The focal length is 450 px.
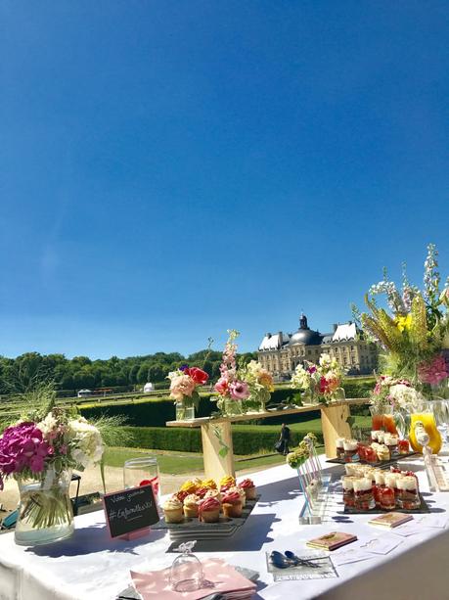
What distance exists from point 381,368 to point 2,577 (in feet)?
10.8

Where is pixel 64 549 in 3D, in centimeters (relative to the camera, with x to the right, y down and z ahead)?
(-73, 113, 206)

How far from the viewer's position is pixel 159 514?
2525mm

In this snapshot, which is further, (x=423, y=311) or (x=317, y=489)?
(x=423, y=311)

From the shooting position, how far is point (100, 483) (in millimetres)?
12008

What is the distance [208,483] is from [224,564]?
0.76 meters

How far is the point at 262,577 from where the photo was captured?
1.59 meters

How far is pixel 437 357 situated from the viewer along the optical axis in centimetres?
367

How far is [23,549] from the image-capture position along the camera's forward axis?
81.7 inches

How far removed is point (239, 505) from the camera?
2.17 meters

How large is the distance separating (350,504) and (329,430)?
5.79 ft

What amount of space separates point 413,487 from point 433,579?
53 centimetres

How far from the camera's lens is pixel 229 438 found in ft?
10.3

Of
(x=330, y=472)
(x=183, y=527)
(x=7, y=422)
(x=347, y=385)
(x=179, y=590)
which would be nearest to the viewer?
(x=179, y=590)

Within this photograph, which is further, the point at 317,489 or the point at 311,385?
the point at 311,385

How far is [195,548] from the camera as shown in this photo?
195 centimetres

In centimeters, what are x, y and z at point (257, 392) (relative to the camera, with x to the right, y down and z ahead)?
(24, 68, 333)

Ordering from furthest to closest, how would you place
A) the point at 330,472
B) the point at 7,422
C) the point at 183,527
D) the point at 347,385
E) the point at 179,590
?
the point at 347,385 > the point at 330,472 > the point at 7,422 > the point at 183,527 > the point at 179,590

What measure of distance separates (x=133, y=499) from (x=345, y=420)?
7.88 ft

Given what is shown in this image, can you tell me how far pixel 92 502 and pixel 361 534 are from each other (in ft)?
5.92

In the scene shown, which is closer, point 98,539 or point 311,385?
point 98,539

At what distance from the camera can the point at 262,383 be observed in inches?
133

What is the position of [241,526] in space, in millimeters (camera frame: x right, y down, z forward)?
(76, 1027, 2066)
